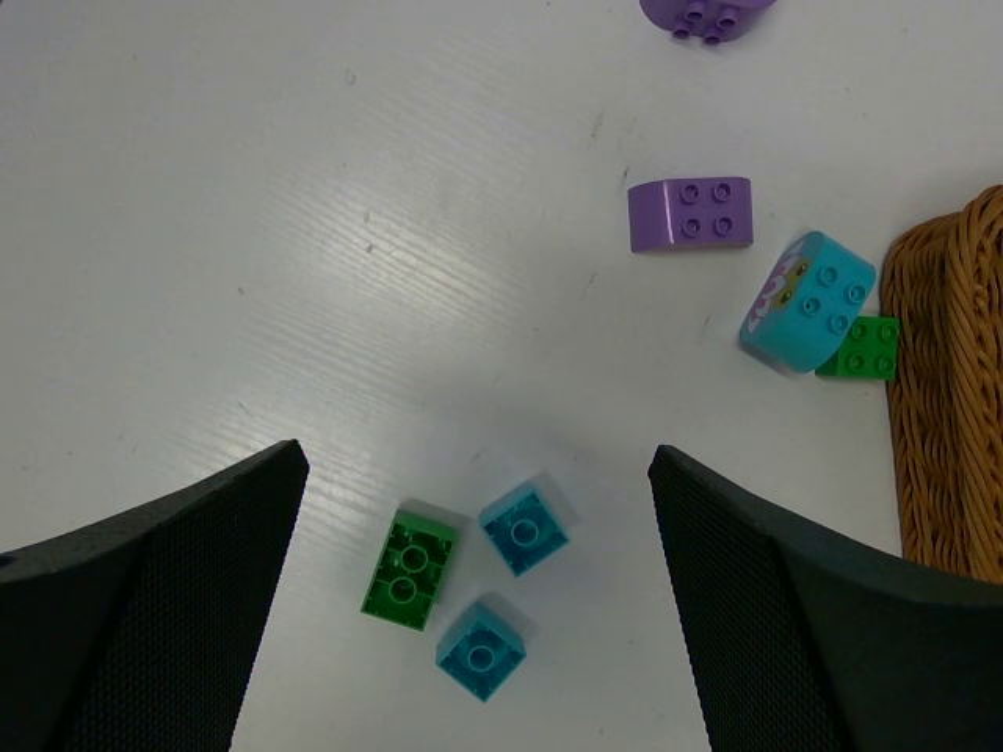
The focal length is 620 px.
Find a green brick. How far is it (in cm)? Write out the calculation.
Pixel: (419, 544)
Edge pixels: (392, 621), (428, 519)
Size in the image = √((428 − 392)² + (621 − 519)²) = 108 px
Actual size ≈ 5.1 cm
Distance from the camera = focal length × actual size ÷ size in the image = 620 × 5.1 ÷ 108 = 29.3 cm
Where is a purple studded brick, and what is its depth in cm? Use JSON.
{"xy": [715, 22], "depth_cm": 28.7}
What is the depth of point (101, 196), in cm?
28.6
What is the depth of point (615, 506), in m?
0.313
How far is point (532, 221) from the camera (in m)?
0.303
